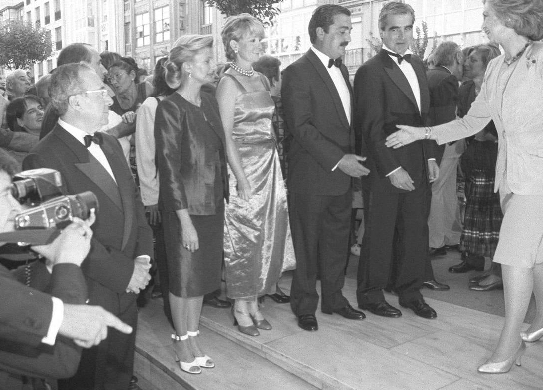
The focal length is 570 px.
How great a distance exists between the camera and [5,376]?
5.33 ft

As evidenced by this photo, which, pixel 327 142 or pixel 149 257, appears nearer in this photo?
pixel 149 257

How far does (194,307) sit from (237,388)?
432 millimetres

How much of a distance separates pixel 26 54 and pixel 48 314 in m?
11.8

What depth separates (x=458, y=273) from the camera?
14.5 feet

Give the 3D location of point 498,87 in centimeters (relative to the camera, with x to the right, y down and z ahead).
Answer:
(102, -48, 254)

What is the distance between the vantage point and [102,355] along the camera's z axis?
2.19 meters

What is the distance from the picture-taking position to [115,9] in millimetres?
12665

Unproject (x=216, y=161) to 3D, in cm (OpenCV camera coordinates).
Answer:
(-27, -16, 278)

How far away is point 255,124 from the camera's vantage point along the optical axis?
3197mm

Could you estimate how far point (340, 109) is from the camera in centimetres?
327

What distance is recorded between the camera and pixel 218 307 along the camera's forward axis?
3808mm

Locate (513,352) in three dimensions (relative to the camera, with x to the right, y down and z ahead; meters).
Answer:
(1.10, 0.72, 2.60)

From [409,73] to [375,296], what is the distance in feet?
4.49

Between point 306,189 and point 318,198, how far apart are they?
9cm

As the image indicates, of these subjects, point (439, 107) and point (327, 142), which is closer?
point (327, 142)

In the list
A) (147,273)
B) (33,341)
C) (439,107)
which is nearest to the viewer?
(33,341)

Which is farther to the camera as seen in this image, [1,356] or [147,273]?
[147,273]

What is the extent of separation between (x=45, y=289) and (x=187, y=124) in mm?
1160

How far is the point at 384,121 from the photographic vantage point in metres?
3.33

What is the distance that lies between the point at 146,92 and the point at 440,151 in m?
2.21

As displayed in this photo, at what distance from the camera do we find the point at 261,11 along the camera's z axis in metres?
10.5

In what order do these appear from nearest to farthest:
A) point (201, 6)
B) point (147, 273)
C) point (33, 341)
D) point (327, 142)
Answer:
point (33, 341) → point (147, 273) → point (327, 142) → point (201, 6)
